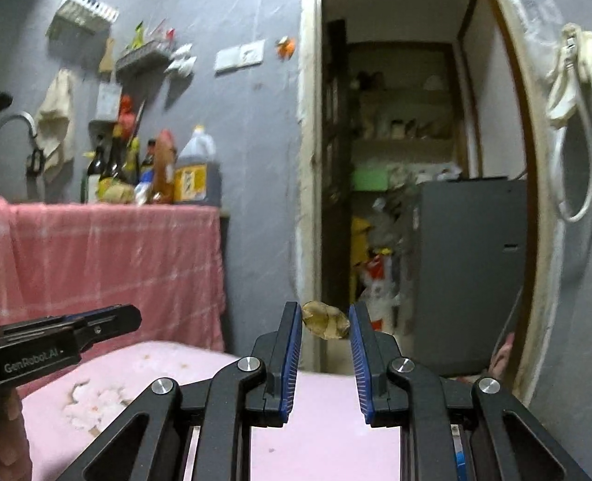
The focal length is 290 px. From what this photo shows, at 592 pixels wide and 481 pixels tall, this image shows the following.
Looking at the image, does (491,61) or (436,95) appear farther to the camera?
(436,95)

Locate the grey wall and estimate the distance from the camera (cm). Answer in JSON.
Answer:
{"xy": [240, 149], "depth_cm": 79.4}

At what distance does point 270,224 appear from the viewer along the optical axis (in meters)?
0.79

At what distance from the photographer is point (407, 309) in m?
1.24

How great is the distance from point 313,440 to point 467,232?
0.99 m

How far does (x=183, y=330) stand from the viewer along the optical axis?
602 millimetres

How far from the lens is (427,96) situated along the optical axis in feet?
5.67

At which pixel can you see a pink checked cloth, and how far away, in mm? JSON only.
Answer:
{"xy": [105, 261], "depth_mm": 405}

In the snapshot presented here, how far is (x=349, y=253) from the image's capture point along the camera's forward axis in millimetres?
1573

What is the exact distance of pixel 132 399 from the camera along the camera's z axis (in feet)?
0.90

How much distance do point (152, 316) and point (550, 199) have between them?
102.9 centimetres

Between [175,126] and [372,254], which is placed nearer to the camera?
[175,126]

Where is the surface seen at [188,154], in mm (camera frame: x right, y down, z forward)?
(-315, -247, 762)

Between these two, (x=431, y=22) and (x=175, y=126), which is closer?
(x=175, y=126)

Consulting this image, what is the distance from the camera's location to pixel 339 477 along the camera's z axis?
0.578 feet

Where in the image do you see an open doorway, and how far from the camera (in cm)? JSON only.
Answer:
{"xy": [398, 158], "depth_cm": 186.0}

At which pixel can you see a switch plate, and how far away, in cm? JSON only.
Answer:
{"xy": [245, 55], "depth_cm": 76.5}

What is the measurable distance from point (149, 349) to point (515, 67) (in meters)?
1.23

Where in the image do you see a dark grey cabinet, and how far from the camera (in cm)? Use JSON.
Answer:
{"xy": [467, 270], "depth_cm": 96.0}

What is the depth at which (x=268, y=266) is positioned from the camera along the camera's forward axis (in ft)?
2.62

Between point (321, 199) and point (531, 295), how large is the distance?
0.72 metres

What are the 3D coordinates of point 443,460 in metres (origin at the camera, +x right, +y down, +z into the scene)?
(0.030, 0.047, 0.040)

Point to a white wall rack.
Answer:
(83, 13)
